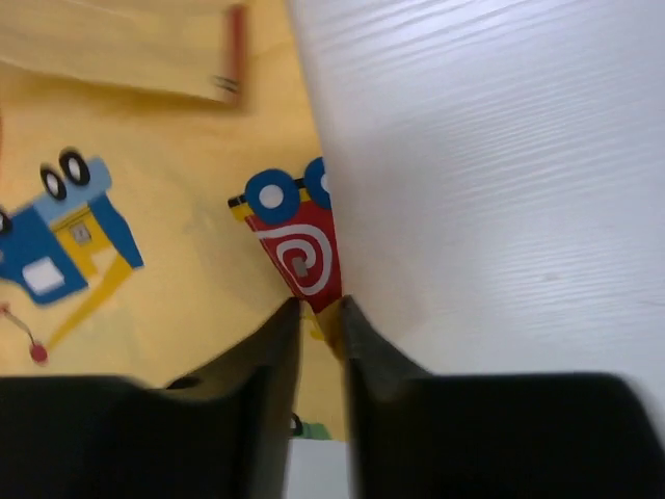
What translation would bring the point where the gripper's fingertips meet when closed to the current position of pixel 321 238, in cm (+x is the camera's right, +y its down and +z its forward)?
(0.0, -2.5, 1.5)

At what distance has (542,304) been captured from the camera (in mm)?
187

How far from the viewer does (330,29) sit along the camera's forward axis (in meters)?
0.160

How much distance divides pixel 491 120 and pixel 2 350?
25.9 centimetres

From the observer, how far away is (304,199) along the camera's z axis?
0.162 meters

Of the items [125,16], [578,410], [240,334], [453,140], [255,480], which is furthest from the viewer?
[240,334]

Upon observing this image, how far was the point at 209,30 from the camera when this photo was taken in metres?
0.142

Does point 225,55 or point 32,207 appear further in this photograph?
point 32,207

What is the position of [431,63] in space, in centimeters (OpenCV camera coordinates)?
(3.8, -7.3, 15.9)

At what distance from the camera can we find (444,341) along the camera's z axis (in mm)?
201

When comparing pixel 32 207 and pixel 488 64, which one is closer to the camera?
pixel 488 64

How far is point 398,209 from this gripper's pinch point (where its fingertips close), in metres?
0.060

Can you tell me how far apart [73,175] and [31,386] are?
164 millimetres

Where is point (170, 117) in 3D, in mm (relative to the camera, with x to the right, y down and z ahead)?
(-63, -52, 157)

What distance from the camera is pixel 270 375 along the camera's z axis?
0.083 meters

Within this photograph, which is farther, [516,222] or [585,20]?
[516,222]

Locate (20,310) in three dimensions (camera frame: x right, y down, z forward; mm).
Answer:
(-152, 28, 197)

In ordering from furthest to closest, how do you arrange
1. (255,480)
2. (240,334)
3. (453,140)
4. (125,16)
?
(240,334) > (453,140) > (125,16) > (255,480)

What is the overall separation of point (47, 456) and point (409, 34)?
0.168 metres

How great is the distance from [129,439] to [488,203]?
0.168 metres

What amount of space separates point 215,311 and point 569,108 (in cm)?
17.0

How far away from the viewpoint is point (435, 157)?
0.171 meters

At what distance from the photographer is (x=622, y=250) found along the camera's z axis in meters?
0.173

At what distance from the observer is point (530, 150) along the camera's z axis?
0.164 meters

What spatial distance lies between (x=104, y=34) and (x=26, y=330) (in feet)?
0.483

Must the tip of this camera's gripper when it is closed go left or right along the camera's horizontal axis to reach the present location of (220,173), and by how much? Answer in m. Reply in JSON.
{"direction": "left", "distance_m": 0.040}

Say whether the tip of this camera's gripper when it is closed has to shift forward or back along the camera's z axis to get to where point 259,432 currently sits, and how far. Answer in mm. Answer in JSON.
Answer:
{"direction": "back", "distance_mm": 85}
